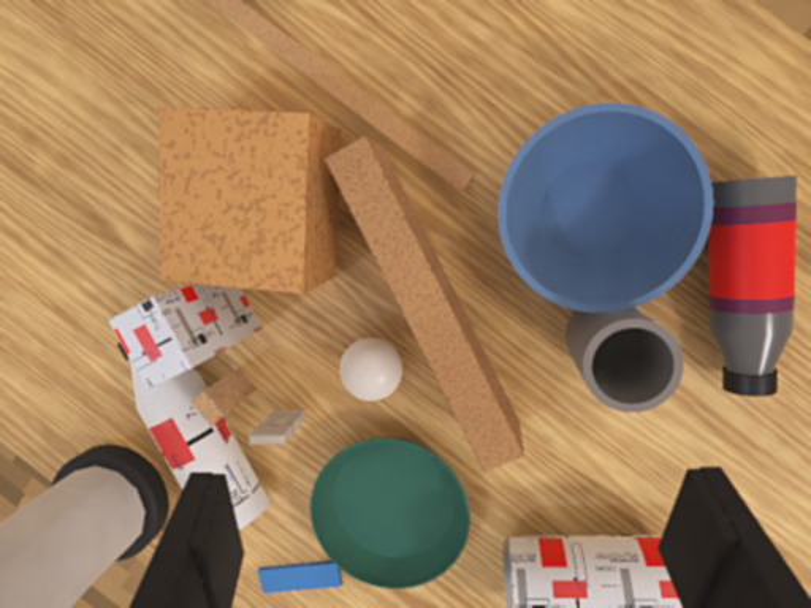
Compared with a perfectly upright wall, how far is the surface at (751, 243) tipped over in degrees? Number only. 69
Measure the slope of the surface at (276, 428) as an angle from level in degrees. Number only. 89
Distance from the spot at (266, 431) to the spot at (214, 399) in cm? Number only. 4.1
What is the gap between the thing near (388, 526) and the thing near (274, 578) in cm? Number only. 1.6
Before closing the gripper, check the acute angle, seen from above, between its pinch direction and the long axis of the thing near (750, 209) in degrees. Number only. 86
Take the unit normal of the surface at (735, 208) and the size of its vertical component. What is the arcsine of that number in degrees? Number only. 47
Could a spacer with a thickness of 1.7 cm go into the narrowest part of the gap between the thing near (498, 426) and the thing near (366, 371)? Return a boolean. True
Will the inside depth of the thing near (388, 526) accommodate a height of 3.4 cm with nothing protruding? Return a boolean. False
